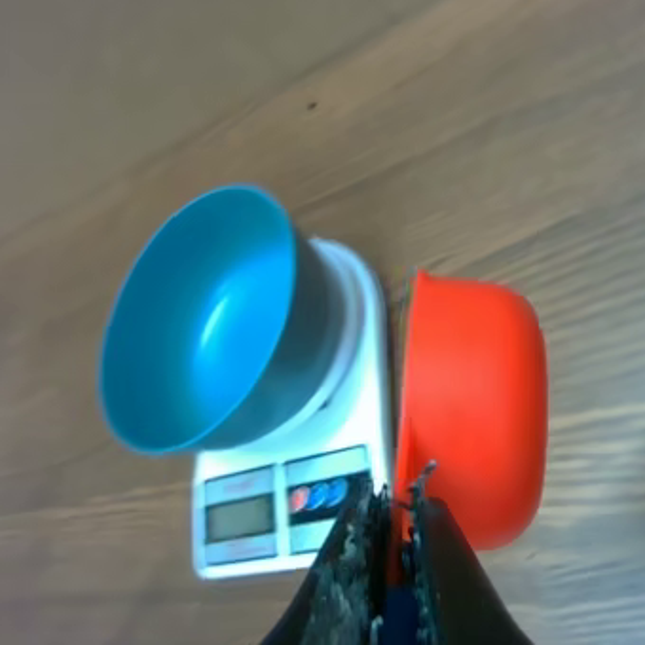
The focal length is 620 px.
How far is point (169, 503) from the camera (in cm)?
46.1
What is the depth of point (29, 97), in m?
0.603
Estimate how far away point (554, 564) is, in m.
0.301
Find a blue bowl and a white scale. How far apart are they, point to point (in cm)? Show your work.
Blue bowl: at (224, 315), depth ≈ 43.9 cm
White scale: at (276, 482), depth ≈ 38.7 cm
Difference in the image plane ≈ 11.4 cm
Depth difference = 43.9 - 38.7 = 5.2 cm
Total distance = √(difference in the image plane² + depth difference²) = √(11.4² + 5.2²) = 12.5 cm
